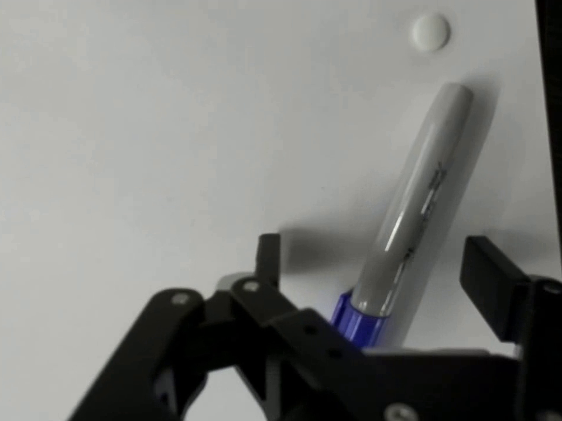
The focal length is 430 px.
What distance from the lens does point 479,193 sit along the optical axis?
167mm

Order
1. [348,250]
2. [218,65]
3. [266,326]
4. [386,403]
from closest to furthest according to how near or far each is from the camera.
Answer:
[386,403]
[266,326]
[218,65]
[348,250]

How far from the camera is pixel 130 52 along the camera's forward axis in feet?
0.491

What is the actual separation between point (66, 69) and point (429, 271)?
0.156 metres

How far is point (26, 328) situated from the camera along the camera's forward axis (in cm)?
17.8

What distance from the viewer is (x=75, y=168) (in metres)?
0.160

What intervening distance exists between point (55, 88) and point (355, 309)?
0.442ft

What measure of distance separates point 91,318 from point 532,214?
0.602 feet

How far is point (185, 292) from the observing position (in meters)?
0.114

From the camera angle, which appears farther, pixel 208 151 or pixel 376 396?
pixel 208 151

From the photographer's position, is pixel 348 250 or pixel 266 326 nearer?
pixel 266 326

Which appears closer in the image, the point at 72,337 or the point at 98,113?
the point at 98,113

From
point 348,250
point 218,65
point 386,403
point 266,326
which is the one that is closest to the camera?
point 386,403

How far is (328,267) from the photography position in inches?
6.83

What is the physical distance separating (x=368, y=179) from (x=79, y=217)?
0.111 metres

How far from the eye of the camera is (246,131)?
0.158 meters

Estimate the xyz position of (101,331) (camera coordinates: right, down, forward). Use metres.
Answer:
(-0.074, 0.050, 0.179)

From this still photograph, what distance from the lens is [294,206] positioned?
16.6 cm

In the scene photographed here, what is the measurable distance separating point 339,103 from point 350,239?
0.053 m

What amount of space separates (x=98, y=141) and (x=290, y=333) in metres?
0.108

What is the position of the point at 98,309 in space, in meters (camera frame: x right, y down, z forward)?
(-0.074, 0.040, 0.176)

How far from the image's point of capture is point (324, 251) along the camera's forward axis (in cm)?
17.1

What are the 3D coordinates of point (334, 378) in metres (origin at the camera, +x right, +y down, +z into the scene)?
(0.010, 0.031, 0.079)
